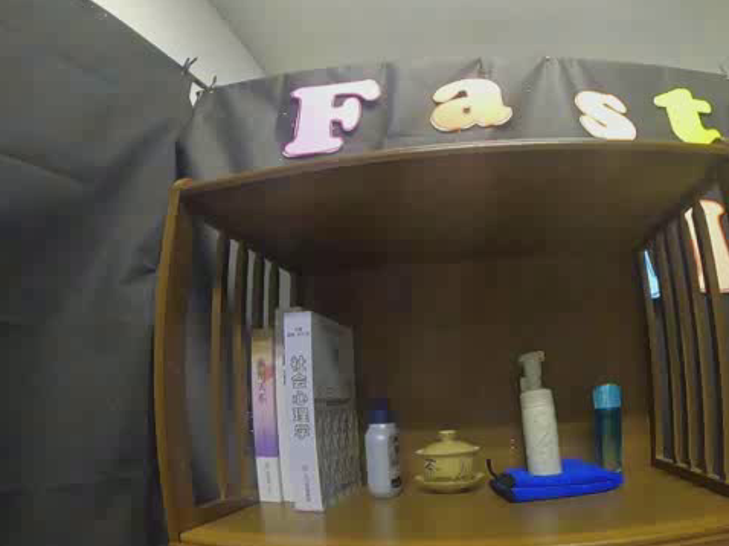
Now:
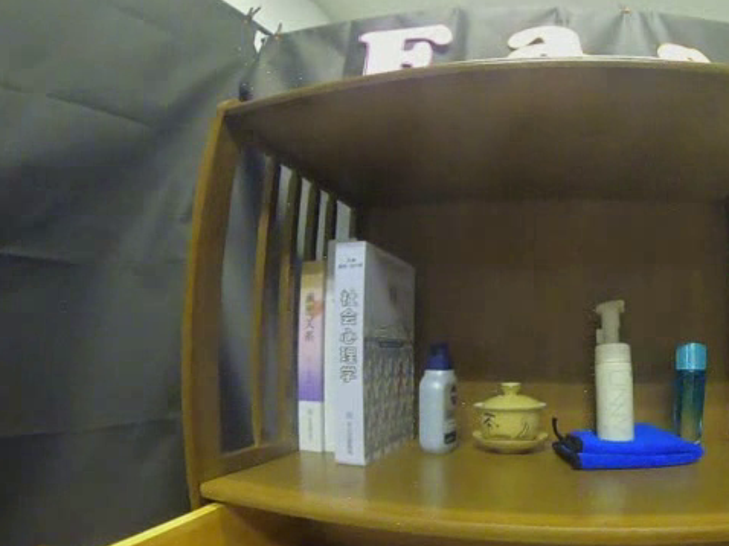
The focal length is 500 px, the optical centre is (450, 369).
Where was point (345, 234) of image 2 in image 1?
[287, 300]
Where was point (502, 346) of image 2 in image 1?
[435, 396]
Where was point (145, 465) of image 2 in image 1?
[105, 521]
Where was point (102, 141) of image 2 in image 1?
[49, 200]
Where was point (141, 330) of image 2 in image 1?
[91, 389]
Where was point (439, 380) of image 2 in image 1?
[383, 432]
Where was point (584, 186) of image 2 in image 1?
[502, 247]
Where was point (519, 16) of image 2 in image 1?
[444, 67]
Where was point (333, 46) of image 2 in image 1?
[266, 101]
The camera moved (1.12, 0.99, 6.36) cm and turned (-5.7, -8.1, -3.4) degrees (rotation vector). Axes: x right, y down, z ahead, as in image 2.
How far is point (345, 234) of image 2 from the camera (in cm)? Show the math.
Match in image 1: (287, 300)
Lens distortion: too large to triangulate
Estimated depth: about 67.2 cm
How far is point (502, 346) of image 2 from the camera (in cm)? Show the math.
Match in image 1: (435, 396)
Lens distortion: small
Corrected for the turn = (435, 396) rotated by (5.7, 8.1, 3.4) degrees = (506, 347)
Parallax in x = 506 - 502 = 4 px, too small to triangulate
Estimated depth: about 66.5 cm
